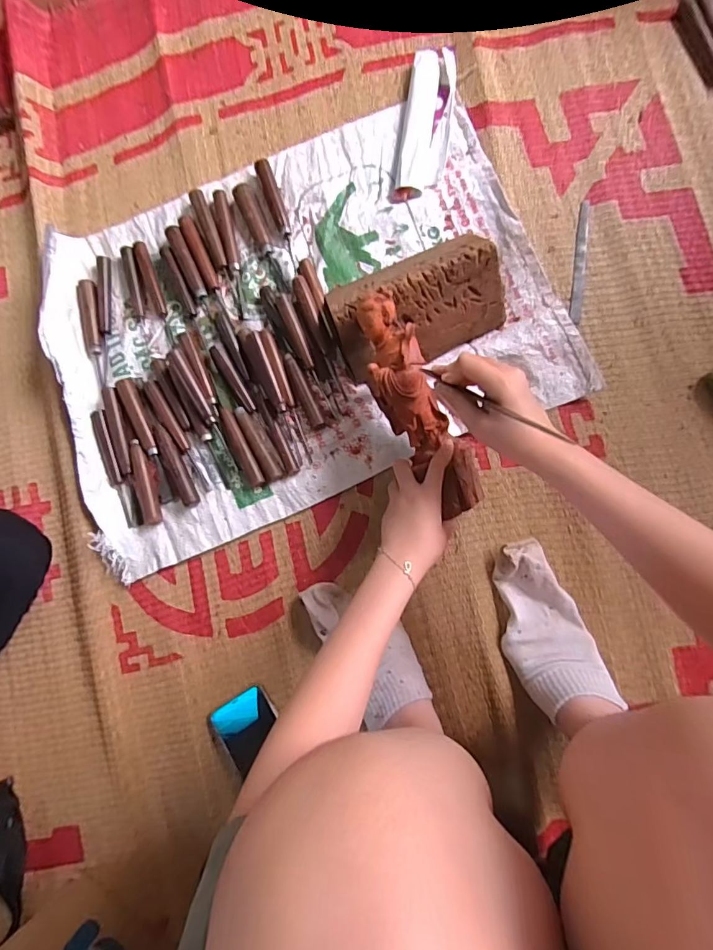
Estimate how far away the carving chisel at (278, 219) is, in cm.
62.8
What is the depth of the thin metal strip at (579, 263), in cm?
59.5
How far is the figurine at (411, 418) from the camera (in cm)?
52.3
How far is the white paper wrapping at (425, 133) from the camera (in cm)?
61.9
